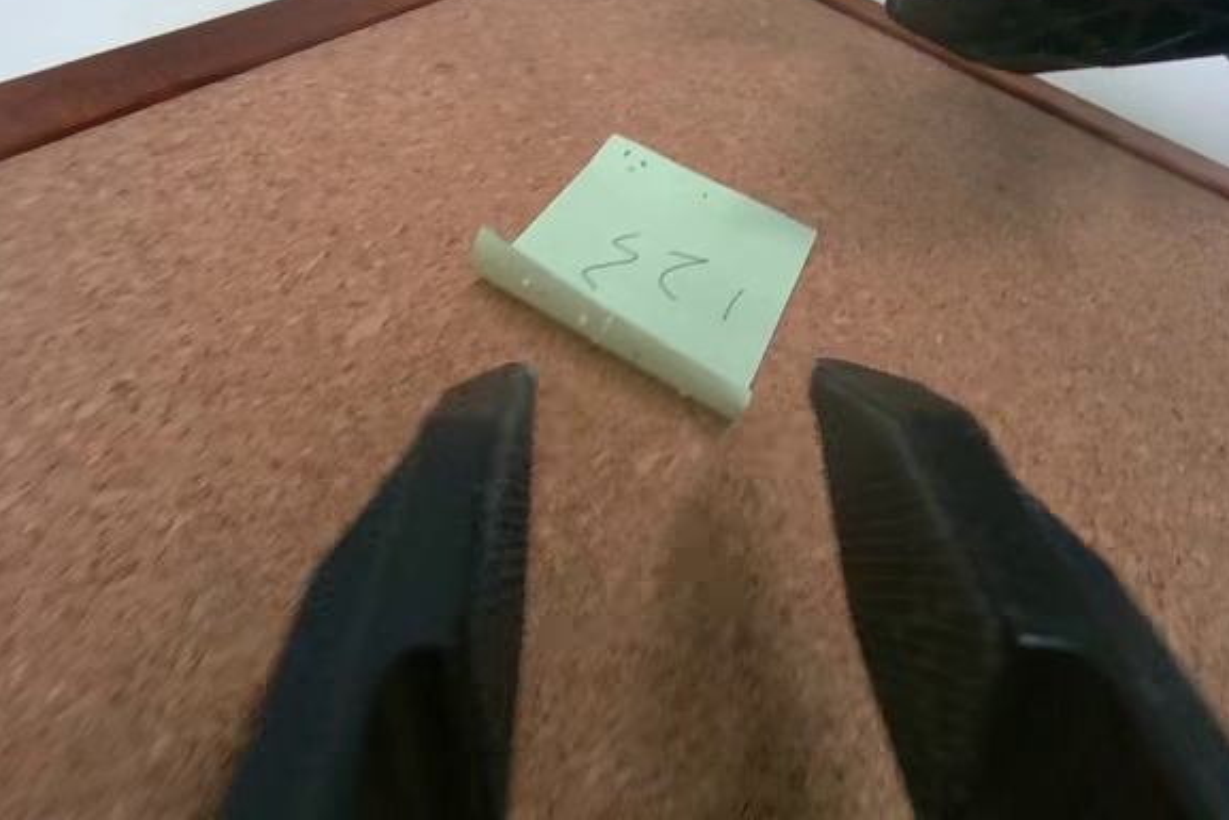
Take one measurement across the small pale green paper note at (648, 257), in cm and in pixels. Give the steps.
Real size ≈ 5.0 cm
Endpoints: (550, 204), (776, 327)
Size in pixels = √((776 − 550)² + (327 − 204)²) = 257 px
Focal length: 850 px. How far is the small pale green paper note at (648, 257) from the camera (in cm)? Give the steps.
Depth = focal length × real size / size in pixels = 850 × 5.0 / 257 = 16.5 cm
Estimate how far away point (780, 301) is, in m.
0.164
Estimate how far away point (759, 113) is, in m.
0.216
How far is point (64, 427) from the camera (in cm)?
11.0
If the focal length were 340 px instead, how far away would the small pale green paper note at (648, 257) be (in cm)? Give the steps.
Depth = focal length × real size / size in pixels = 340 × 5.0 / 257 = 6.6 cm
